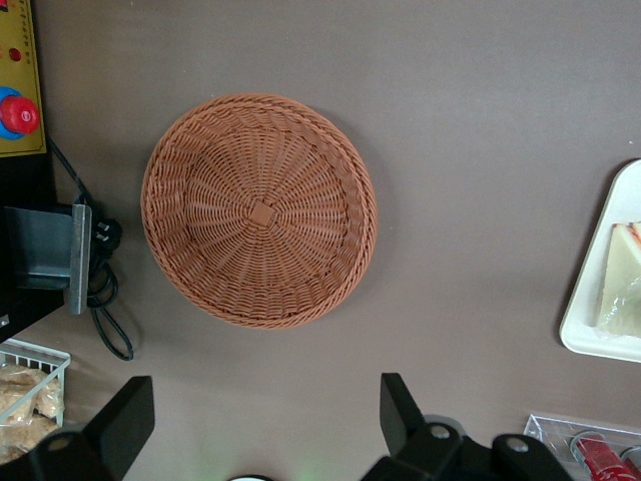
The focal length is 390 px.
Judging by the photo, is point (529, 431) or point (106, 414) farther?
point (529, 431)

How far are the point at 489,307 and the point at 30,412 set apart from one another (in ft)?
2.393

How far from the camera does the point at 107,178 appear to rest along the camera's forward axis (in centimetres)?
53.4

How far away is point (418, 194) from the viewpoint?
1.628ft

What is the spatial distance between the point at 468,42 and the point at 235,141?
0.968 ft

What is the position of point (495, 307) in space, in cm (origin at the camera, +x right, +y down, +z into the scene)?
(23.7, 8.5, 53.4)

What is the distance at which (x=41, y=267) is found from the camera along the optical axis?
0.518 meters

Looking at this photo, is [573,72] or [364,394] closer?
[573,72]

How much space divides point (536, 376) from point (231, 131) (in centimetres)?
54.3

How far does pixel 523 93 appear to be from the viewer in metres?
0.448

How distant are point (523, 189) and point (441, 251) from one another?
125mm

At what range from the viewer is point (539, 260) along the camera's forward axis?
50.6 cm

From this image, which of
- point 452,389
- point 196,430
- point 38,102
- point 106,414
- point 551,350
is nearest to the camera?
point 106,414

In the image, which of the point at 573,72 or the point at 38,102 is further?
the point at 38,102

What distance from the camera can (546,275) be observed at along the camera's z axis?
20.14 inches

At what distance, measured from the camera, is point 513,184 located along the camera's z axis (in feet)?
1.575

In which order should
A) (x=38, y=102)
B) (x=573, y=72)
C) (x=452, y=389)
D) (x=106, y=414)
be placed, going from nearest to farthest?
(x=106, y=414), (x=573, y=72), (x=38, y=102), (x=452, y=389)

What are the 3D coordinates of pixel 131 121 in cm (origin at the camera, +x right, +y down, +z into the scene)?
(-25.0, -16.2, 50.5)

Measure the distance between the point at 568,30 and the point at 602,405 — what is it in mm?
508

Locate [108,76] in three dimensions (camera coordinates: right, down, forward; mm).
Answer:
(-273, -215, 491)

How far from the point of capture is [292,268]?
0.531m

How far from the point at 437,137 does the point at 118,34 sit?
410mm

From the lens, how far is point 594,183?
470mm
